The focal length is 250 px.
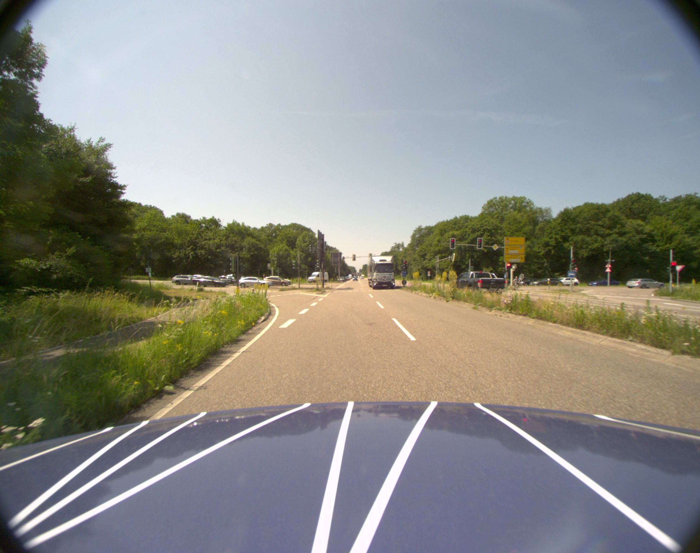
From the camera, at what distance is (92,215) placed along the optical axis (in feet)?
48.9

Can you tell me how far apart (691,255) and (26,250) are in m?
99.7

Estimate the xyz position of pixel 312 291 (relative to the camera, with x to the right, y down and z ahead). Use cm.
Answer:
(-389, 119, 2465)

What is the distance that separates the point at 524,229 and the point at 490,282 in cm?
5310

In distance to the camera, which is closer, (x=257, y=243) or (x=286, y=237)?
(x=257, y=243)

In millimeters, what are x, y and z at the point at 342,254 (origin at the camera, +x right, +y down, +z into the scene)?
(-2016, -5663, 55582)

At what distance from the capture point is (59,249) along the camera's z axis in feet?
38.8

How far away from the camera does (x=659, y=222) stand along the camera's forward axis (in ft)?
180

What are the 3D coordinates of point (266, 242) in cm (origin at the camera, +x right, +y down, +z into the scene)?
(-2624, -1127, 7613)

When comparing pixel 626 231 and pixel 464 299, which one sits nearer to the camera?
pixel 464 299

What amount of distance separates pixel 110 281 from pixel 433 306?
19.8 meters

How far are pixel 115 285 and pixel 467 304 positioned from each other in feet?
65.5

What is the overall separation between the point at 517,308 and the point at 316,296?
15330 millimetres

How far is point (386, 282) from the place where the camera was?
2732 centimetres

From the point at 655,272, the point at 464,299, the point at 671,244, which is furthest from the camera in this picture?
the point at 655,272

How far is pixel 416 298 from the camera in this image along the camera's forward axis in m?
16.2

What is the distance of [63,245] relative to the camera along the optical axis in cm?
1199

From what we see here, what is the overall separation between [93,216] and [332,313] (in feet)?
55.6

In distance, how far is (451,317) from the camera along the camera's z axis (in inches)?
361

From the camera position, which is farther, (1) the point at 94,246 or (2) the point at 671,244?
(2) the point at 671,244

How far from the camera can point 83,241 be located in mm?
14229

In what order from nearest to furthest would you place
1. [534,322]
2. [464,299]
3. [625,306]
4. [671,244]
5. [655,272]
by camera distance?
[534,322] < [464,299] < [625,306] < [671,244] < [655,272]

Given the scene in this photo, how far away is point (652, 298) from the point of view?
70.7ft
